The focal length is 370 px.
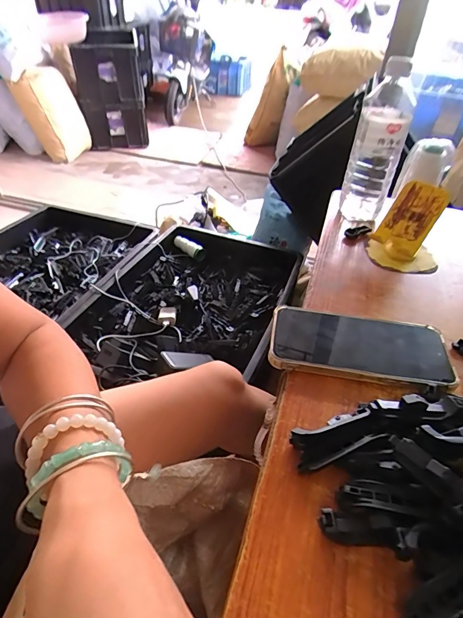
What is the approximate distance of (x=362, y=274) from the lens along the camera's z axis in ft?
1.573

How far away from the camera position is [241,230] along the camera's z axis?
4.741 ft

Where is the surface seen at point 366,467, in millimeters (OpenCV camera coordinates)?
(96, 113, 267)

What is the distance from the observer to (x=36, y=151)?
2.395 meters

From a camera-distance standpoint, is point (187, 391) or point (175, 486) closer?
point (175, 486)

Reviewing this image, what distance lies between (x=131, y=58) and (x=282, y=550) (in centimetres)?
278.8

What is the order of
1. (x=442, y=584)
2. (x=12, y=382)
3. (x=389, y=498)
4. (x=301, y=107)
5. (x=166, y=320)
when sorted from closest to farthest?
(x=442, y=584), (x=389, y=498), (x=12, y=382), (x=166, y=320), (x=301, y=107)

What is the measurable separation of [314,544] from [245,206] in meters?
1.402

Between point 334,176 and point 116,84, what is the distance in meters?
2.098

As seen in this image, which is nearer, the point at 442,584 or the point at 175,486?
the point at 442,584

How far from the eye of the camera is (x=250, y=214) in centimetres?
150.3

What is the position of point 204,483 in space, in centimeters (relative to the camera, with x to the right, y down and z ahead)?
(-2.2, 14.3, 30.7)

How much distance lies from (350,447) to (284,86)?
2661 mm

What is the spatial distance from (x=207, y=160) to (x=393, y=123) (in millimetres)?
2215

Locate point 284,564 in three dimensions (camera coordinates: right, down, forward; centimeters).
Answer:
(3.2, 15.6, 22.9)

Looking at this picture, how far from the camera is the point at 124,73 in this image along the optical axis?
2368 millimetres

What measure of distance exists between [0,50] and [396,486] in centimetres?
284.1

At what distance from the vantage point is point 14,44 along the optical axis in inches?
83.13

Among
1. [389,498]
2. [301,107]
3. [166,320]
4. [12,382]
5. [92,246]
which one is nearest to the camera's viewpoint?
[389,498]

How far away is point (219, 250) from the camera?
1124mm

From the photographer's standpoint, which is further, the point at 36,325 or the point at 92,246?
the point at 92,246

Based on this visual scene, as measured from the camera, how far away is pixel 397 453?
10.04 inches

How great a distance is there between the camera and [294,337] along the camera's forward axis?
1.219ft
